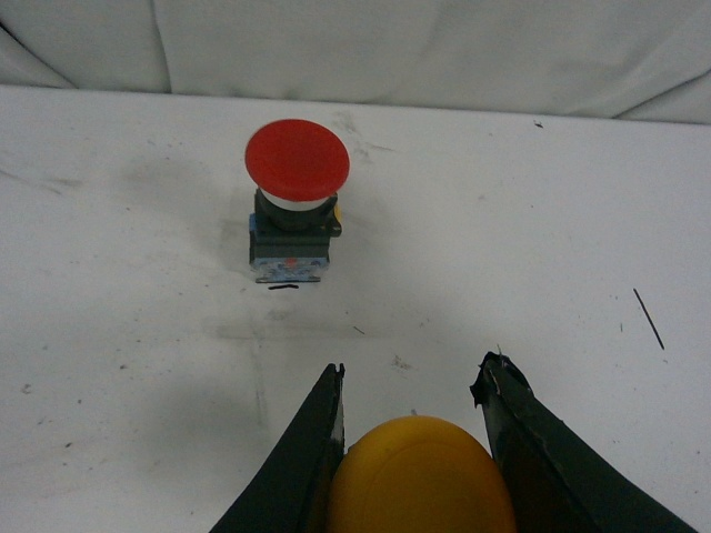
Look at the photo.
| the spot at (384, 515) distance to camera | 0.07 meters. |
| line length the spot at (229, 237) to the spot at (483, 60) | 0.18 meters. |
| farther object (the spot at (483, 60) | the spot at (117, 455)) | The spot at (483, 60). |
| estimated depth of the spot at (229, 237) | 0.23 meters. |
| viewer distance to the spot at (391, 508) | 0.07 meters. |
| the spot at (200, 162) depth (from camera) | 0.25 meters. |
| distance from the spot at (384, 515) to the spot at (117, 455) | 0.14 meters. |
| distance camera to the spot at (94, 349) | 0.19 meters. |
